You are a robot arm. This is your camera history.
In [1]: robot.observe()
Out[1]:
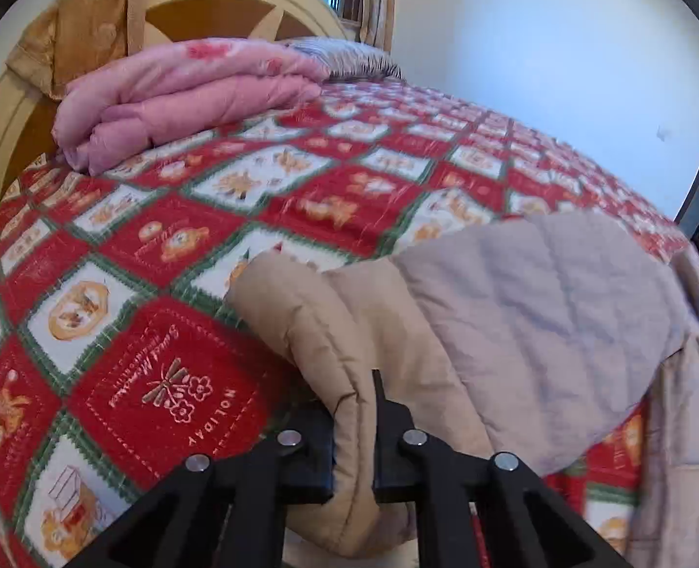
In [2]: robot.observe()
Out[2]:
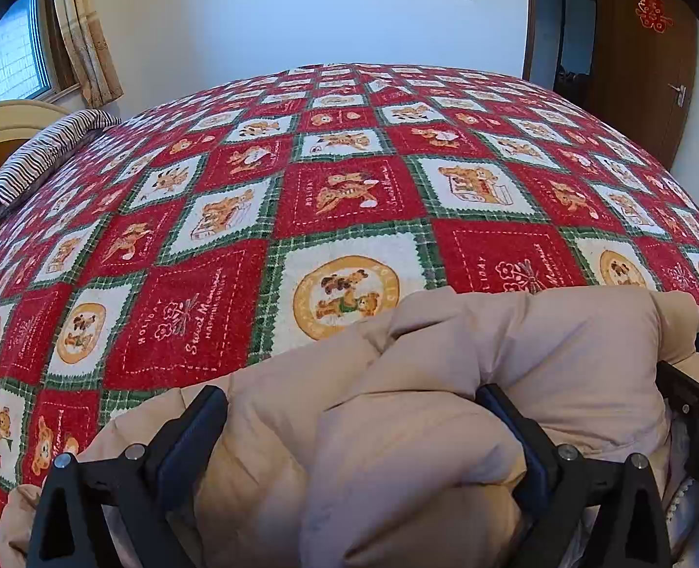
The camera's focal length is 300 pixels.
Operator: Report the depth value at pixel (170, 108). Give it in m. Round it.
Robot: around 0.64 meters
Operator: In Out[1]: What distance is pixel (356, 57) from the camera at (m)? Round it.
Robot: around 0.89 meters
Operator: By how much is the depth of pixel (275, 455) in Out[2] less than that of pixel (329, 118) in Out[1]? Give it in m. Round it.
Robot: 0.38 meters
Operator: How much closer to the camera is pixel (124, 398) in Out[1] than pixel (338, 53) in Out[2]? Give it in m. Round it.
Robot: 1.22 meters
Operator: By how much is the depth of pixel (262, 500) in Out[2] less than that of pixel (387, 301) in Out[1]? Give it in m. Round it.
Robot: 0.06 meters
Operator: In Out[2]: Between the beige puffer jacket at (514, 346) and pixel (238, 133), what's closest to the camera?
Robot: the beige puffer jacket at (514, 346)
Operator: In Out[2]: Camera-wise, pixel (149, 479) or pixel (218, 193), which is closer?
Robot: pixel (149, 479)
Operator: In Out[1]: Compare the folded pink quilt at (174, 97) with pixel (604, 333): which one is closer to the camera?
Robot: pixel (604, 333)
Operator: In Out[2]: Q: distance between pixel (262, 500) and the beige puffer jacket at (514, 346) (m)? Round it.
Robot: around 0.10 meters
